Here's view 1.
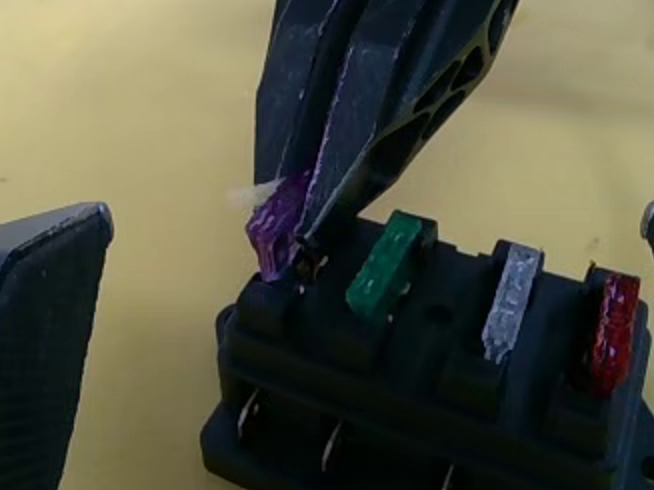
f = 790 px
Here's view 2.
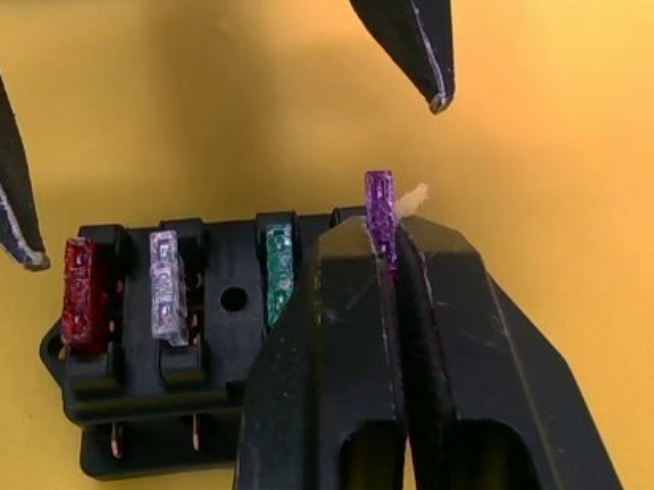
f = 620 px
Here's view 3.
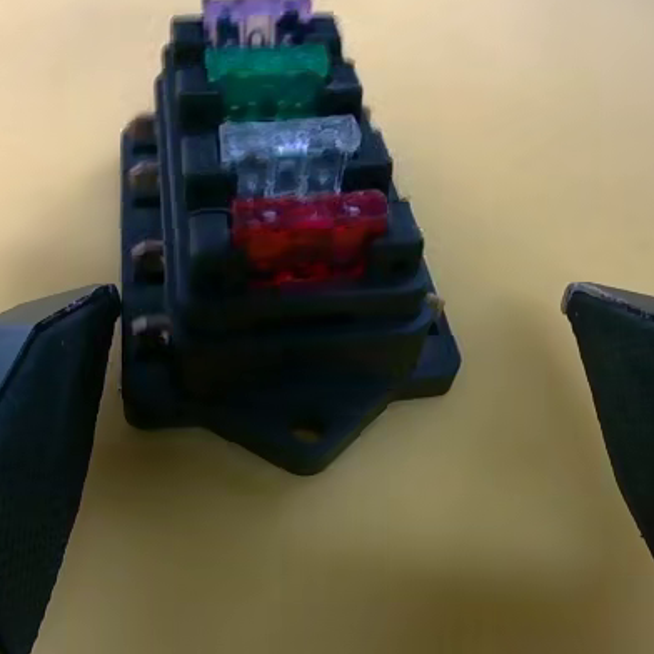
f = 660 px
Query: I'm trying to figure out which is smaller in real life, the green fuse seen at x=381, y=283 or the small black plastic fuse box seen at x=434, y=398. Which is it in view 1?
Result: The green fuse
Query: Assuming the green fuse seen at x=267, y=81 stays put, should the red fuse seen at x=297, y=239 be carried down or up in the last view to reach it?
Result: Up
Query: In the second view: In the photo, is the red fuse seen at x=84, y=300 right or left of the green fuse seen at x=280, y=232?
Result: Left
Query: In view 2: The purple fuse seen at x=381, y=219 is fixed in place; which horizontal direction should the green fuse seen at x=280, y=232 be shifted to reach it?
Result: Right
